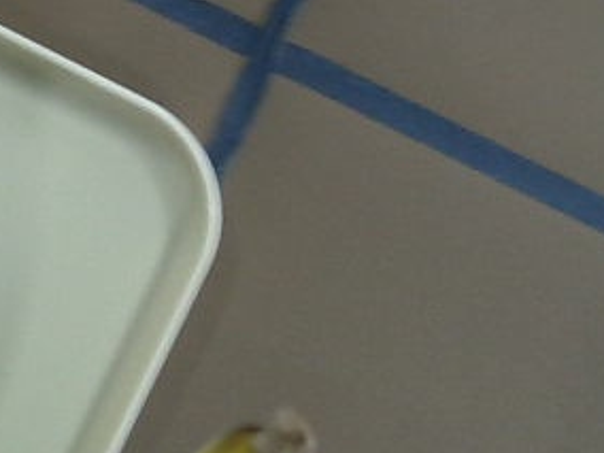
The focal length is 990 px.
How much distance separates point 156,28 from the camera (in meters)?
0.28

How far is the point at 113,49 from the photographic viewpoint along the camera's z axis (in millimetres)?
275

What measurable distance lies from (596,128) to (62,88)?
159 mm

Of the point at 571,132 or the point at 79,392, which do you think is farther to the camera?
the point at 571,132

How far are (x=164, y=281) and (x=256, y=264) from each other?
28 mm

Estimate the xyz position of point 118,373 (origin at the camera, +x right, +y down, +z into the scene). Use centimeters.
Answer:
(-5.3, 4.3, 28.4)

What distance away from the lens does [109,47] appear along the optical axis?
27.5 centimetres

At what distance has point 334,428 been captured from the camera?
0.998 ft

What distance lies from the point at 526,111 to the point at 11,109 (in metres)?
0.15

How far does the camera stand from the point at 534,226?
0.31 m

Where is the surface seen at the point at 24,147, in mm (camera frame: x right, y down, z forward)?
(-78, -22, 271)

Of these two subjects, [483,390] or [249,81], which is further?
[483,390]

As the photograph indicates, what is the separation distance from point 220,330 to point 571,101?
0.408 feet

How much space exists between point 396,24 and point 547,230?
7.7cm

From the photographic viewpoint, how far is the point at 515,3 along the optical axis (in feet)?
0.98

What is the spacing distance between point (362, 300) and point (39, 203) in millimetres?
100

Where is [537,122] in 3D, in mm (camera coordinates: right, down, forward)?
(69, -31, 305)

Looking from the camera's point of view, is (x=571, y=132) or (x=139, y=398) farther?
(x=571, y=132)

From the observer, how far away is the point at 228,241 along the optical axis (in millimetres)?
290

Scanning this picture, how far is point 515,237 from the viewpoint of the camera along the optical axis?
0.31m

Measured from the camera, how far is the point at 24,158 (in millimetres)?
271
